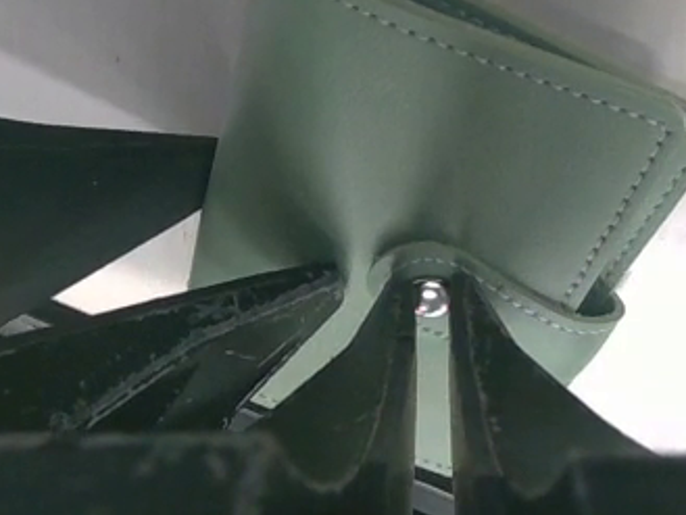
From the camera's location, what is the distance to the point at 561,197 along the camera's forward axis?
0.455ft

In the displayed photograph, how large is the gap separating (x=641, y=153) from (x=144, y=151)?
89 millimetres

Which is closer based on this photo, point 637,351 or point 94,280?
point 637,351

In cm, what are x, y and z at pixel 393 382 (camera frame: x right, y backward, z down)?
(0.6, -9.6, 1.4)

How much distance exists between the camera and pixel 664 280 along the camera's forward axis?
6.25 inches

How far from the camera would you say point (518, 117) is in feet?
0.435

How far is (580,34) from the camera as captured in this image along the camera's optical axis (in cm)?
13.3

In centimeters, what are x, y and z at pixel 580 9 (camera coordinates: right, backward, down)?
(4.0, -13.0, -4.2)

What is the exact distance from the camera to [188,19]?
157 millimetres

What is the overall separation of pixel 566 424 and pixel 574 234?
0.068m

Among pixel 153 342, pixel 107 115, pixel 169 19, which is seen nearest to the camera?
pixel 153 342

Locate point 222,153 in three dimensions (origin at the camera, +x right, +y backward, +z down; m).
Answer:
(-0.024, -0.164, -0.021)

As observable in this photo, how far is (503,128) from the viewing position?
0.441 ft

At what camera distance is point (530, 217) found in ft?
0.470

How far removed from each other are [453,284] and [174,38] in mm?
74

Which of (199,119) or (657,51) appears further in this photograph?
(199,119)

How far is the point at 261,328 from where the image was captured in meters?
0.142

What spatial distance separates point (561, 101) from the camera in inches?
5.05

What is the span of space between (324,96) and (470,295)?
0.141 feet

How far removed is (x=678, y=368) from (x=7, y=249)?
0.443ft

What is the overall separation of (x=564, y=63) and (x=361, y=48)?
0.033 metres

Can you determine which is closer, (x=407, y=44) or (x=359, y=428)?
(x=359, y=428)

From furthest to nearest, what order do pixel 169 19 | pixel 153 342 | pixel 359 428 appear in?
pixel 169 19
pixel 153 342
pixel 359 428
